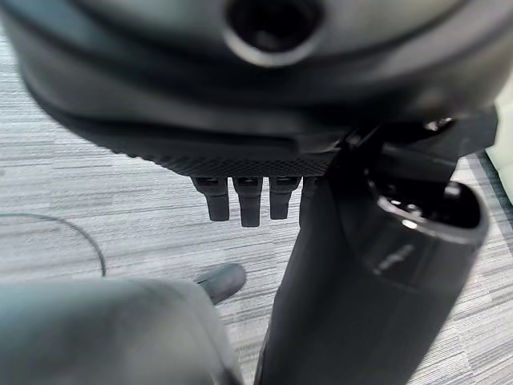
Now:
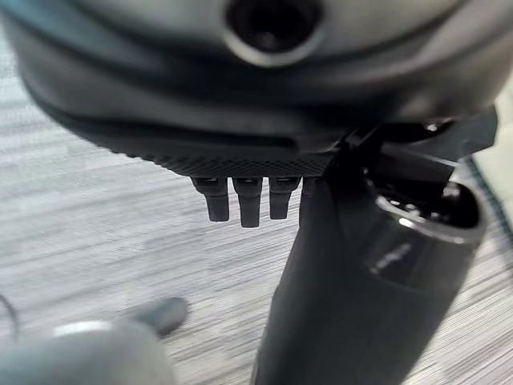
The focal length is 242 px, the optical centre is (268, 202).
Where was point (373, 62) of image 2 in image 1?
on the gripper
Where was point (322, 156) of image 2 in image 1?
on the gripper
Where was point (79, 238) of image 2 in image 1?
[167, 199]
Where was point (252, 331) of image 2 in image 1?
hidden
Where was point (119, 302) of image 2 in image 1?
[198, 259]
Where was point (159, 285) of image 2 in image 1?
[232, 248]
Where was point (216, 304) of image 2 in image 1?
[279, 272]
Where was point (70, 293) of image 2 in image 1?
[157, 246]
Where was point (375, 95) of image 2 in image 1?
on the gripper
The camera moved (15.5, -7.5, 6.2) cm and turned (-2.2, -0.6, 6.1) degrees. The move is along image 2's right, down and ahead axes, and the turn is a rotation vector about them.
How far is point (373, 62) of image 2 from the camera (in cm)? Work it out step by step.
Match in image 1: it moves with the camera, so can't triangulate
Estimated depth ≈ 4.6 cm
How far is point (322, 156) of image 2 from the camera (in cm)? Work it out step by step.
Match in image 1: it moves with the camera, so can't triangulate
Estimated depth ≈ 7.2 cm
